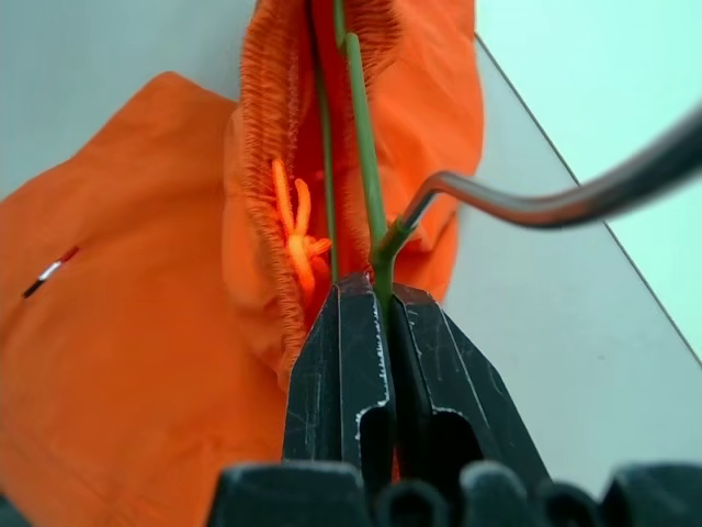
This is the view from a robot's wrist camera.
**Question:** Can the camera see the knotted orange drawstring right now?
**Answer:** yes

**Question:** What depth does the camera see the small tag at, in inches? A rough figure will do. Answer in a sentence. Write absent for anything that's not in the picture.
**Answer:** From the viewpoint of this photo, the small tag is 9 inches away.

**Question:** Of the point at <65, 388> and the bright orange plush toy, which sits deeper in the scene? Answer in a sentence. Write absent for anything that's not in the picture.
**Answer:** absent

